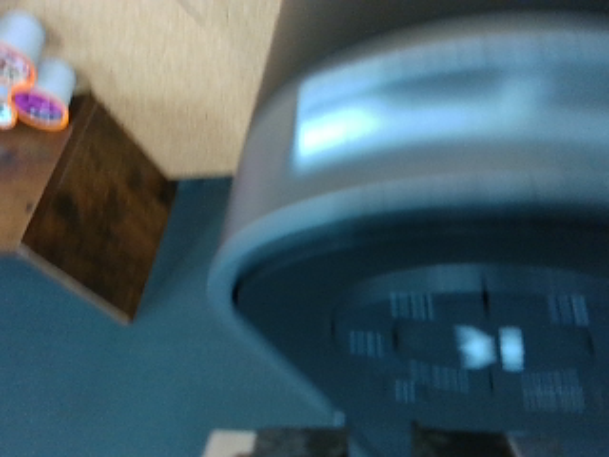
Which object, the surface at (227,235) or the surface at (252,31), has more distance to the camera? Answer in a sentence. That would be the surface at (252,31).
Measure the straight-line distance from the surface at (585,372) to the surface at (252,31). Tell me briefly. ~38.6cm
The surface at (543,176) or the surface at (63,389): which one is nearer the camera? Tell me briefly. The surface at (543,176).
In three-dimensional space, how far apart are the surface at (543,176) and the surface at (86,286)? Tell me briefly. About 51.3cm, straight-line.
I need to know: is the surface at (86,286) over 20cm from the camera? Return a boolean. True
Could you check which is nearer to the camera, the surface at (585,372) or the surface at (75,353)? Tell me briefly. The surface at (585,372), I think.
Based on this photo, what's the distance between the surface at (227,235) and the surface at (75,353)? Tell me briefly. Somewhere around 52.3cm.
